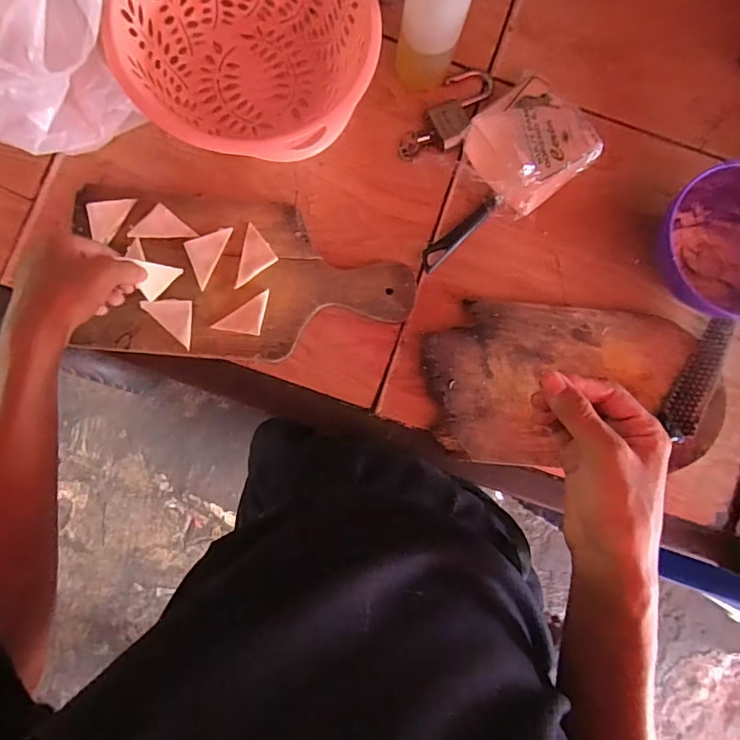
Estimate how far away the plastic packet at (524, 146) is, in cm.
51.8
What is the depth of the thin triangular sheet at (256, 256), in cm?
50.7
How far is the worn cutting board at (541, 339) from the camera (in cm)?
51.8
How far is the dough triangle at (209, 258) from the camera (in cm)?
50.2
